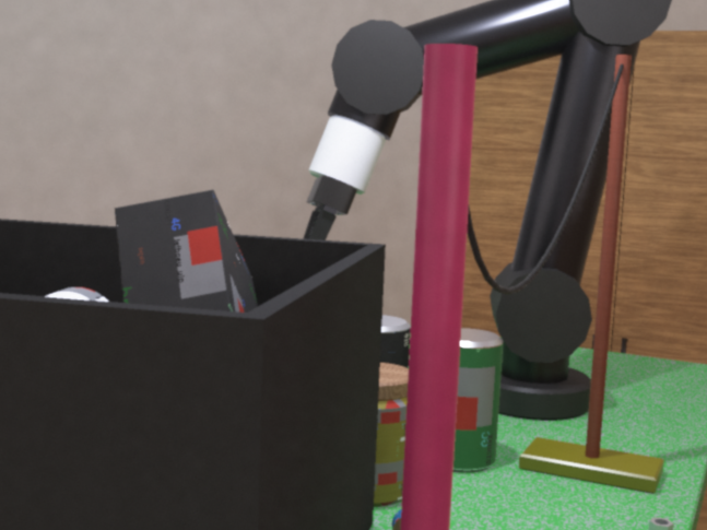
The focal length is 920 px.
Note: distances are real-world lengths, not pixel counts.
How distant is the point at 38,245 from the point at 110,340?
1.162 ft

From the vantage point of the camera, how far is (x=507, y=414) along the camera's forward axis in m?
1.003

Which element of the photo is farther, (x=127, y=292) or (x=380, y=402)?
(x=380, y=402)

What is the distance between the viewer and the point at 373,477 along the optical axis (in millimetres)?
704

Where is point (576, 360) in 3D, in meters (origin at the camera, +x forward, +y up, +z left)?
(1.279, -0.134, -0.314)

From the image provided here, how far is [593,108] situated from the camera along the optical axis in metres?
0.968

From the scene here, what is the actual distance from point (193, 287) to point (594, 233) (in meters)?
1.504

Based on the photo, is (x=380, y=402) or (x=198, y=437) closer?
(x=198, y=437)

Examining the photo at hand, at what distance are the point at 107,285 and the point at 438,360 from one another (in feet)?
1.305

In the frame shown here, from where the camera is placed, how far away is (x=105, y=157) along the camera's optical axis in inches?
113.34

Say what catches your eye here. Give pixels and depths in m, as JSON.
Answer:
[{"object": "nut", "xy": [661, 527], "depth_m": 0.707}]

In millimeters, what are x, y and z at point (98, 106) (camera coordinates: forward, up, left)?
(2850, 487, 781)

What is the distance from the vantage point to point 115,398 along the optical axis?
41.5 centimetres

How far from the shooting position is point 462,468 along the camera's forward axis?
0.826 meters

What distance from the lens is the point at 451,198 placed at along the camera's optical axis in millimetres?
392

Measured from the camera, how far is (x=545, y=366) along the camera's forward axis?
1.012m

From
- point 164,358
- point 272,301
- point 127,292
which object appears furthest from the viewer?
point 127,292

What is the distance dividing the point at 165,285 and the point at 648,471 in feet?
1.604
